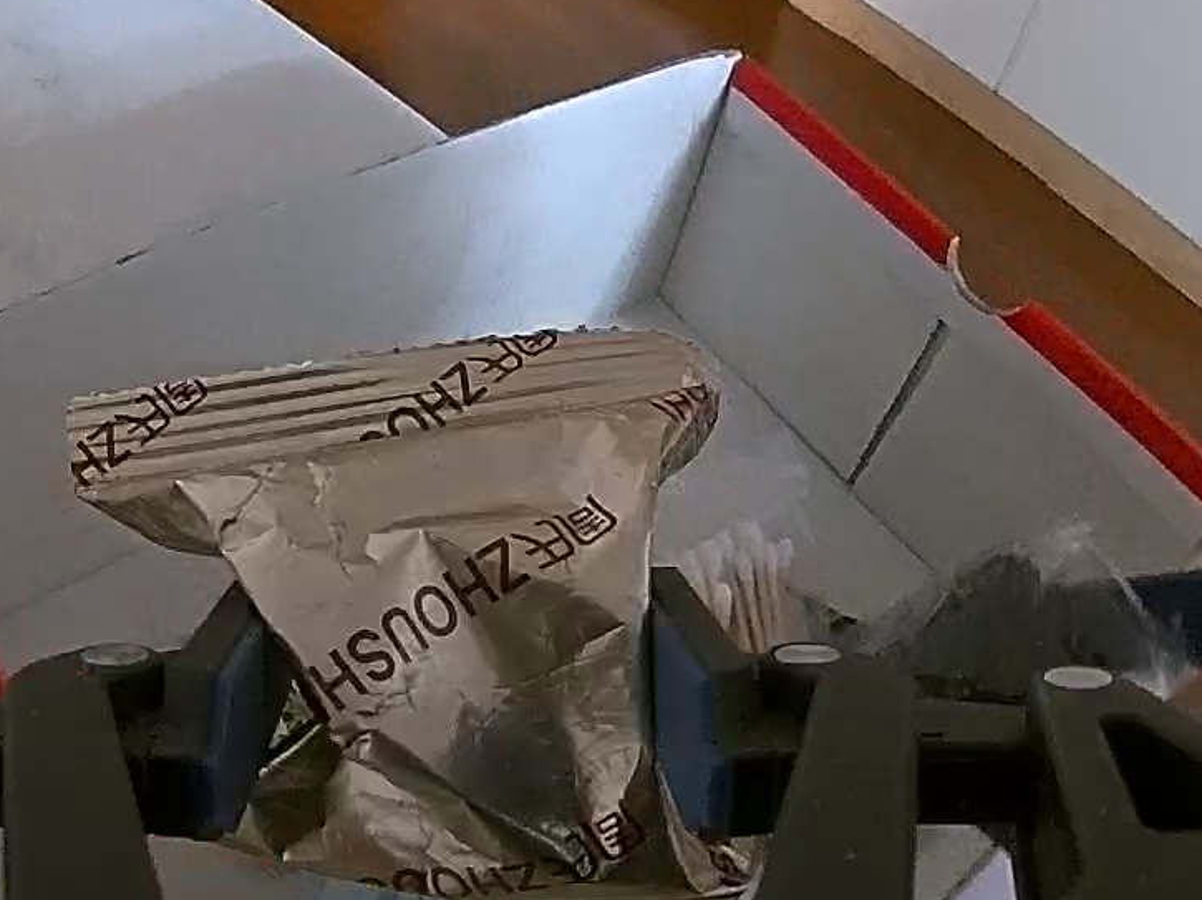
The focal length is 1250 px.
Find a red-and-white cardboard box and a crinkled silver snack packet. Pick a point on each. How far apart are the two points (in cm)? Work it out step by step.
Red-and-white cardboard box: pixel (909, 425), depth ~ 36.4 cm
Crinkled silver snack packet: pixel (440, 522), depth ~ 12.8 cm
Offset across the image ~ 14.2 cm
Depth offset = 36.4 - 12.8 = 23.6 cm
Straight-line distance = sqrt(offset across the image**2 + depth offset**2) = sqrt(14.2**2 + 23.6**2) = 27.5 cm
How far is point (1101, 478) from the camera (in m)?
0.31
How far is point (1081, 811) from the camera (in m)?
0.07
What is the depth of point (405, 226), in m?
0.33
